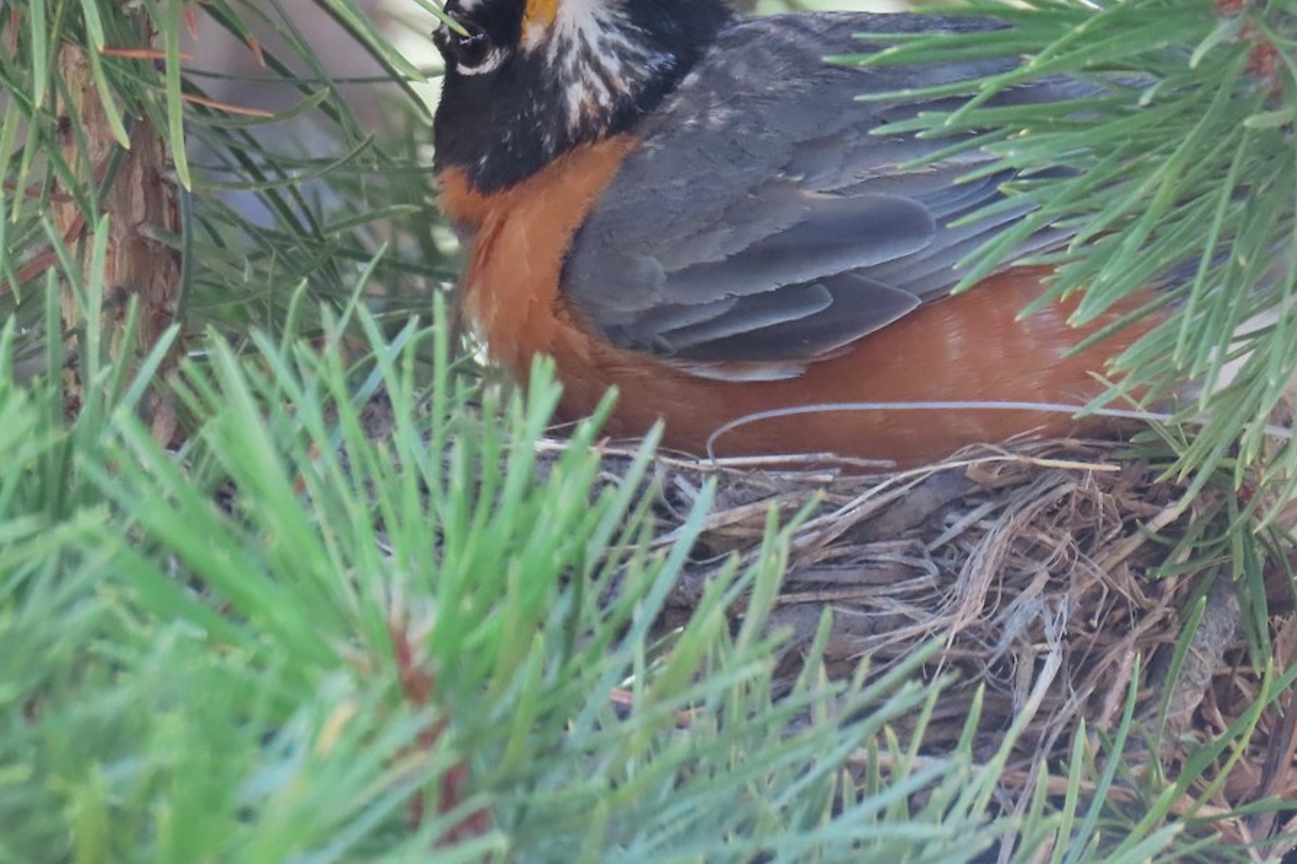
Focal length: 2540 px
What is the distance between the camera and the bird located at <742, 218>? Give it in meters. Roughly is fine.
0.45 meters
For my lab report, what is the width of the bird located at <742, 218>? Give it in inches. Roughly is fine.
3 inches
